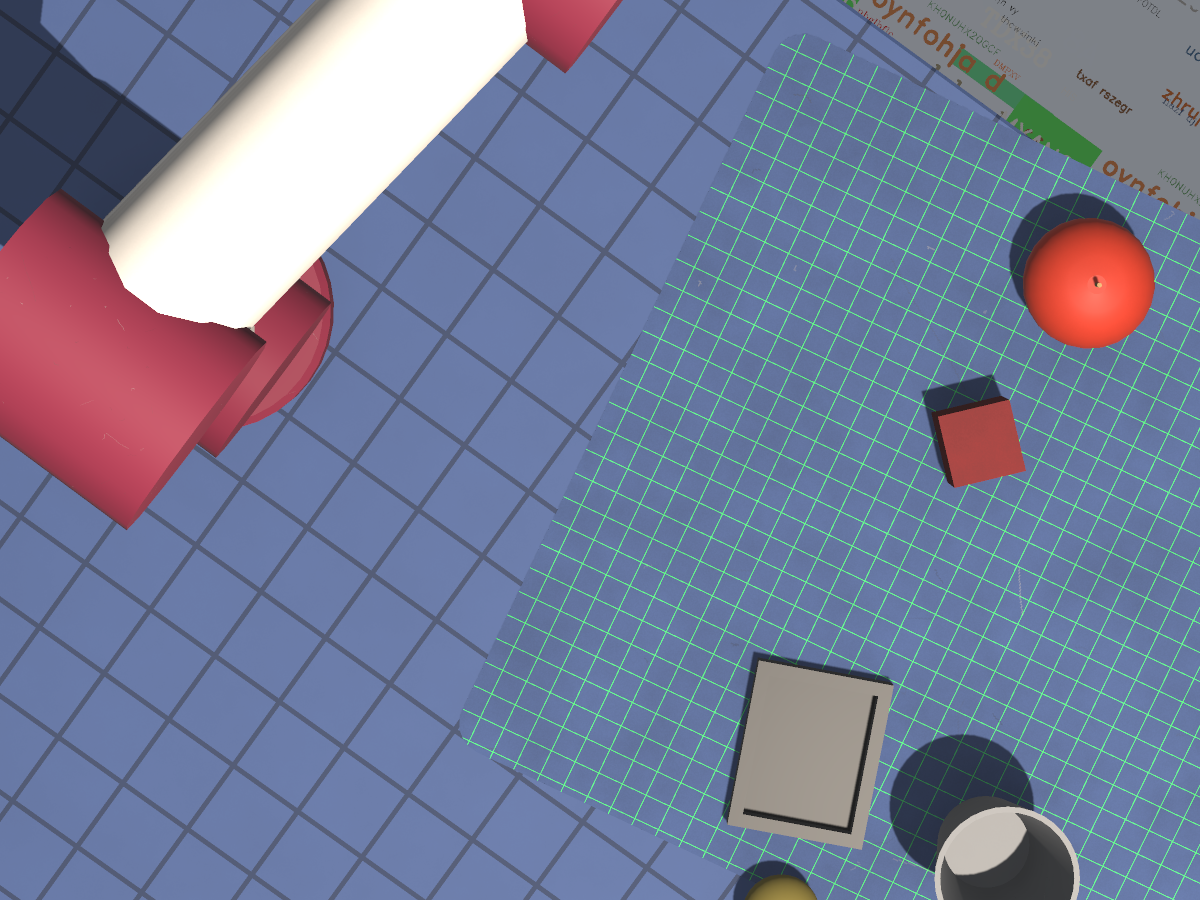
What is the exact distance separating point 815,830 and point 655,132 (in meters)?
0.393

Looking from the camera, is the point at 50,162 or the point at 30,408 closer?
the point at 30,408

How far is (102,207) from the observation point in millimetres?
2073

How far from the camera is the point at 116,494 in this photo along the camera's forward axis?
5.140 feet

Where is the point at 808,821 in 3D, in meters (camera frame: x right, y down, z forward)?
(0.115, 0.206, 2.095)

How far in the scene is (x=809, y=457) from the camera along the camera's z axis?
208.4cm

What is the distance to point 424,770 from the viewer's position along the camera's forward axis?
2.095 meters

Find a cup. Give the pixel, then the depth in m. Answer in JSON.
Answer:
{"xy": [1003, 854], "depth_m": 2.096}

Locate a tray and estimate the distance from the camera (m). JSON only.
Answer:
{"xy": [809, 753], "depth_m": 2.092}

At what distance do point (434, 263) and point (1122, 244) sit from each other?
37.4 cm

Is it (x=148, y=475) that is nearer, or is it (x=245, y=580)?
(x=148, y=475)

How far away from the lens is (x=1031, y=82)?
9.543 feet

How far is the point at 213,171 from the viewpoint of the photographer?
61.75 inches

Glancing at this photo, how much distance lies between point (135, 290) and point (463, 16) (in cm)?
17.8

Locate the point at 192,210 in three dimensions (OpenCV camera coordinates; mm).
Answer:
(-168, -99, 1565)

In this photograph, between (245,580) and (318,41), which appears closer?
(318,41)

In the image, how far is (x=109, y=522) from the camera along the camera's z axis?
2.085 metres

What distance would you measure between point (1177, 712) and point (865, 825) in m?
0.184

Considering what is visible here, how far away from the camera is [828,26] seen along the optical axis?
206.9 cm
